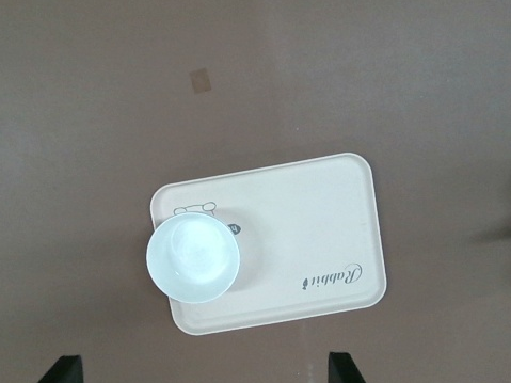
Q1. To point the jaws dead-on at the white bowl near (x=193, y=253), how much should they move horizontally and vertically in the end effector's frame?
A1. left by 1.8 in and down by 1.5 in

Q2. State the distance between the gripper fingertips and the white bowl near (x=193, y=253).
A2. 16.0 in

